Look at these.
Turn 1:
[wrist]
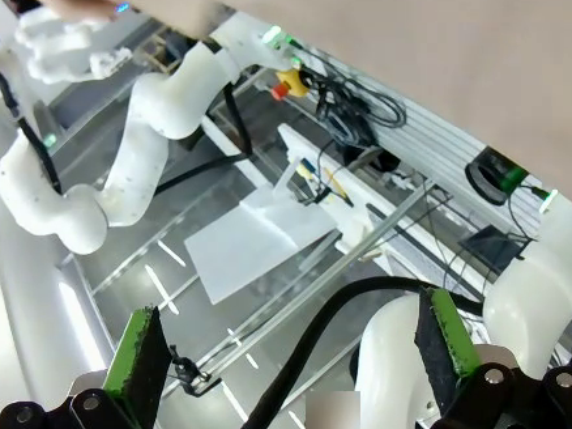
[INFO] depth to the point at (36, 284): 3.2 metres.
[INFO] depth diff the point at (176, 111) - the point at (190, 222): -3.2 metres.
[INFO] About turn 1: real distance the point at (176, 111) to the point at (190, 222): 3.3 metres.
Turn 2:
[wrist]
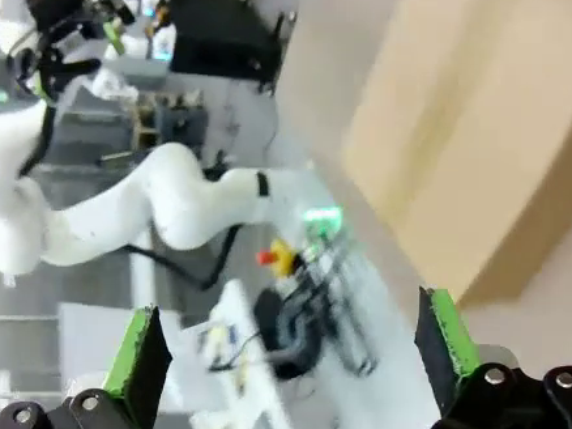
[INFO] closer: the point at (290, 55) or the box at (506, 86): The box at (506, 86).
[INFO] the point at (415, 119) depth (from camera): 0.5 metres.
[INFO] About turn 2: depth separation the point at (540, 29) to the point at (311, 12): 0.5 metres.
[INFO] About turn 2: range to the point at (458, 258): 0.4 metres.
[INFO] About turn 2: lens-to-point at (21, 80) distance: 0.5 metres.
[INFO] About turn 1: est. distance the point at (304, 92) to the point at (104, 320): 3.3 metres.
